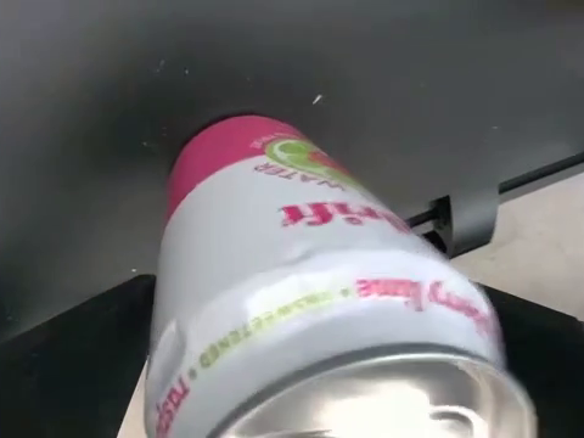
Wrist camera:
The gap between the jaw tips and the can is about 0.05m.
